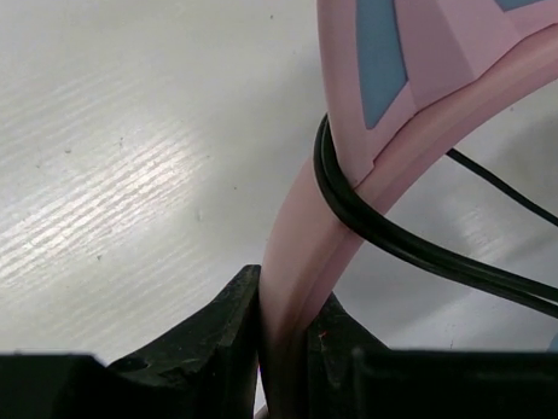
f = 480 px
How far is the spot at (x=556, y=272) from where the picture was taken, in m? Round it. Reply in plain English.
0.28 metres or so.
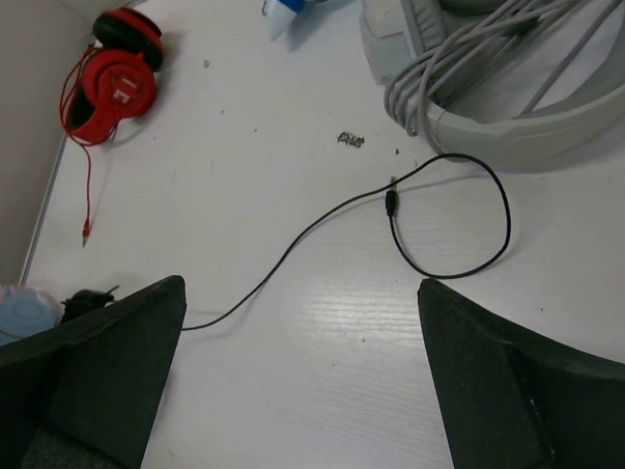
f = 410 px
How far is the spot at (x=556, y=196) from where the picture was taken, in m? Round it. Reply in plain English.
0.27 metres or so.
